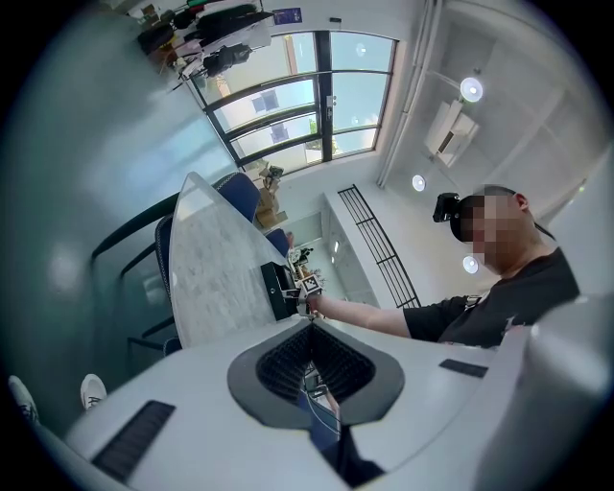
Operator: Camera-to-spot at pixel (424, 173) range? Round it.
Robot: Roughly 3.7 meters from the viewpoint.
Operator: In this picture, how far from the camera is the spot at pixel (265, 312)? Round it.
Robot: Roughly 0.5 meters from the viewpoint.
Operator: From this vantage point, how far off is the spot at pixel (393, 174)? Round it.
Robot: Depth: 4.6 meters.
Operator: the spot at pixel (412, 205) vs the spot at pixel (227, 158), which is further away
Robot: The spot at pixel (412, 205), by depth.
